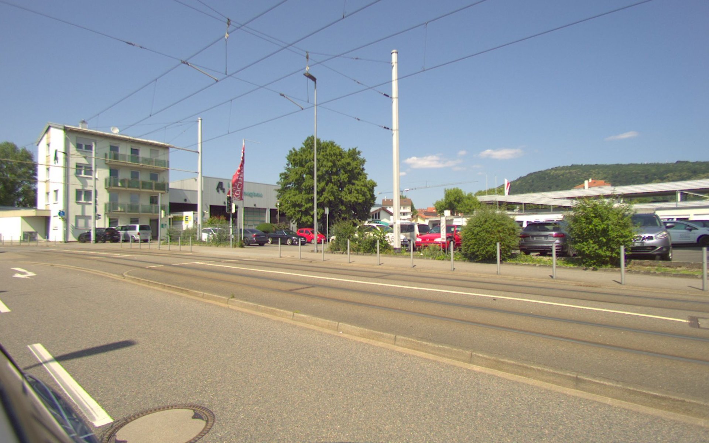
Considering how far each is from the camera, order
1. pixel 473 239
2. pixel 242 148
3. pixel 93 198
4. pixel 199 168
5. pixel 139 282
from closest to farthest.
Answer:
pixel 139 282, pixel 473 239, pixel 242 148, pixel 199 168, pixel 93 198

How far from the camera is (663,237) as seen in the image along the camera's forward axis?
38.0ft

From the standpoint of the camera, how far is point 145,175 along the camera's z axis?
148 feet

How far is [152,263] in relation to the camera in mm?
15465

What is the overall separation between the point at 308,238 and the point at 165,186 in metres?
20.8

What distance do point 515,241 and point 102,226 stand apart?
43.8m

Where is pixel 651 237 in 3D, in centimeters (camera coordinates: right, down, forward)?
(949, 54, 1157)

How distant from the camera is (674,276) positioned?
395 inches

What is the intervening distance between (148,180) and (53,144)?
994cm

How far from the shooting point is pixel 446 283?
30.2 feet

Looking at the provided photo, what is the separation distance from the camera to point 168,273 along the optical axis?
11.6 metres

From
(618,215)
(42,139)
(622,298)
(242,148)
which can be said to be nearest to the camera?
(622,298)

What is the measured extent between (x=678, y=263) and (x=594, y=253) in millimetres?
2168

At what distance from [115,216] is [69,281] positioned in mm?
36995

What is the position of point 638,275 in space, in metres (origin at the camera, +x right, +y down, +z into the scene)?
(8.08, 1.49, 10.29)

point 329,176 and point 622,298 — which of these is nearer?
point 622,298

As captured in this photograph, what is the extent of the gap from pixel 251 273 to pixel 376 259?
618cm

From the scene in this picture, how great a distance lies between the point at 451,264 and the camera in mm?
13497

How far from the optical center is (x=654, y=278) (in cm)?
955

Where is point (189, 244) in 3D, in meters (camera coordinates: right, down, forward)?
(-12.39, 1.81, 28.70)

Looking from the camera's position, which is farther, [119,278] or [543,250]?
[543,250]

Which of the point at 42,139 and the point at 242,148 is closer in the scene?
the point at 242,148

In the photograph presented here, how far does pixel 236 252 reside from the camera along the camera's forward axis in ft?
72.1
